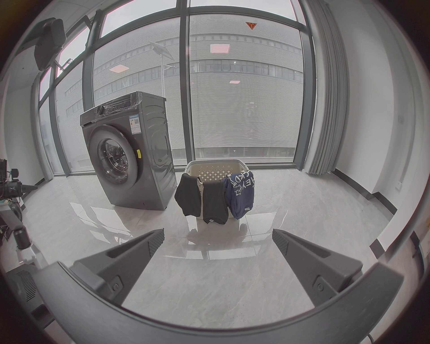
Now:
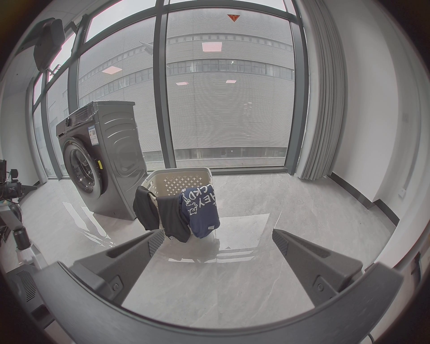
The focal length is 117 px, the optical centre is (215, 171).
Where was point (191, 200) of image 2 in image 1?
[237, 182]
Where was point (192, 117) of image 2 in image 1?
[213, 115]
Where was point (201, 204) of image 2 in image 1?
[243, 187]
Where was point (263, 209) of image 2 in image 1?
[280, 197]
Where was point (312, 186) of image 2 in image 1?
[318, 180]
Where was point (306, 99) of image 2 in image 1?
[313, 102]
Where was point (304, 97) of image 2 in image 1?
[311, 101]
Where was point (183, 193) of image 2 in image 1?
[229, 177]
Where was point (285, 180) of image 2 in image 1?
[295, 175]
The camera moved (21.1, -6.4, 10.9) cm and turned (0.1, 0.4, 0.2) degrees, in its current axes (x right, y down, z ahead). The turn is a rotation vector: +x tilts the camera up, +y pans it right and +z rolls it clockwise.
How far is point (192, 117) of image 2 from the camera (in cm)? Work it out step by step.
Match in image 1: (213, 115)
Lens distortion: too large to triangulate
Estimated depth ≈ 114.4 cm
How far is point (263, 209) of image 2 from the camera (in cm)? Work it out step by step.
Match in image 1: (280, 197)
Lens distortion: too large to triangulate
Estimated depth ≈ 85.6 cm
